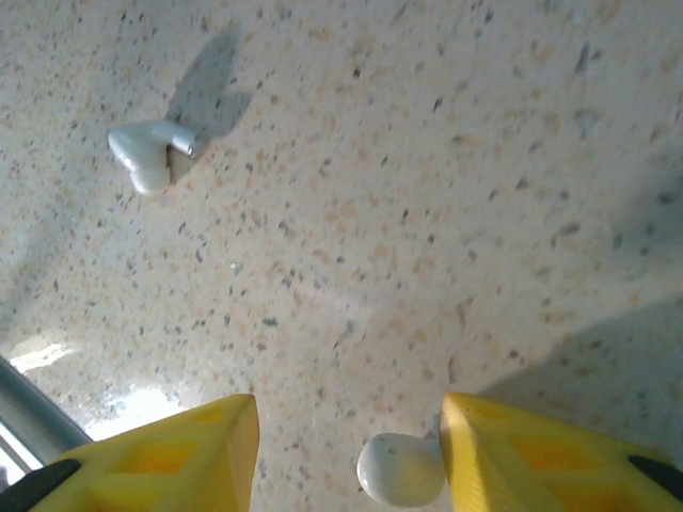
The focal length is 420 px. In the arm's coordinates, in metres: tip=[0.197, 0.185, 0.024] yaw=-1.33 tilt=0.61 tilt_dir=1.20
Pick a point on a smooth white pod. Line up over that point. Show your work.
Smooth white pod: at (399, 468)
Going straight down, the gripper lands at: (380, 388)
Gap right in the picture ≈ 0.010 m
Gap up in the picture ≈ -0.012 m
Picture right, in the arm's axes = (cos(yaw), sin(yaw)) = (cos(-1.33), sin(-1.33)) = (0.238, -0.971)
Picture up, in the arm's axes = (-sin(yaw), cos(yaw)) = (0.971, 0.238)
Move = gap right * picture right + gap up * picture up = 0.010 * (0.238, -0.971) + (-0.012) * (0.971, 0.238) = (-0.009, -0.013) m
New position = tip + move = (0.197, 0.185) + (-0.009, -0.013) = (0.188, 0.172) m
Length of the move = sqrt((-0.009)^2 + (-0.013)^2) = 0.016 m
Lined up before moving (within 0.02 m)? 0.016 < 0.02, so yes
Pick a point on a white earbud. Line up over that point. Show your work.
White earbud: at (139, 144)
Going straight down, the gripper lands at: (380, 388)
Gap right in the picture ≈ -0.075 m
Gap up in the picture ≈ 0.067 m
Picture right, in the arm's axes = (cos(yaw), sin(yaw)) = (cos(-1.33), sin(-1.33)) = (0.238, -0.971)
Picture up, in the arm's axes = (-sin(yaw), cos(yaw)) = (0.971, 0.238)
Move = gap right * picture right + gap up * picture up = -0.075 * (0.238, -0.971) + 0.067 * (0.971, 0.238) = (0.047, 0.089) m
New position = tip + move = (0.197, 0.185) + (0.047, 0.089) = (0.244, 0.274) m
Length of the move = sqrt(0.047^2 + 0.089^2) = 0.101 m
Lined up before moving (within 0.02 m)? 0.101 >= 0.02, so no
